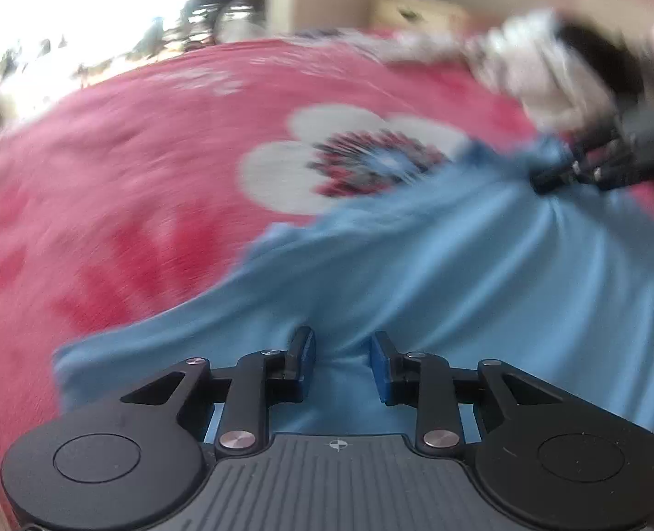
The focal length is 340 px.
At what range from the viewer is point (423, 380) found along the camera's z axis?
0.087m

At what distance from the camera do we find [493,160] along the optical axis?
0.876 feet

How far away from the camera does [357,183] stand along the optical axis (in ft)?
0.824

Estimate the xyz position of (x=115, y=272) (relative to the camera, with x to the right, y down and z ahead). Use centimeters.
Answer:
(-13.5, 0.5, 19.0)

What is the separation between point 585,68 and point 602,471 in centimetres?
57.0

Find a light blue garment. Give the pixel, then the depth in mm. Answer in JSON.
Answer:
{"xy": [476, 278], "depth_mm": 190}

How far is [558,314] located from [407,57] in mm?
485

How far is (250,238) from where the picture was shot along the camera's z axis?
0.212 meters

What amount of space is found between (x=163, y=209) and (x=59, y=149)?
0.219 meters

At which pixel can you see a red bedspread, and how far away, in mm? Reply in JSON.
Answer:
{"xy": [132, 163], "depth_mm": 270}

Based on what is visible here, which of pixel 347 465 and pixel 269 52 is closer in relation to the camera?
pixel 347 465

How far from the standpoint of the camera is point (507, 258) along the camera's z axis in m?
0.200

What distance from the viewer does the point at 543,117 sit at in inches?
15.43

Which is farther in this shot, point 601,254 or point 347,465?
point 601,254

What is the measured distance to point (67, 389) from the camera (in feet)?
0.382

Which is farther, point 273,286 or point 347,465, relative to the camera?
point 273,286

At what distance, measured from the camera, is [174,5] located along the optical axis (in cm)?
155.6

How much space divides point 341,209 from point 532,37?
21.51 inches

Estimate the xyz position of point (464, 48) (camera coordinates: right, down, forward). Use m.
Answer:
(0.253, -0.406, 0.515)
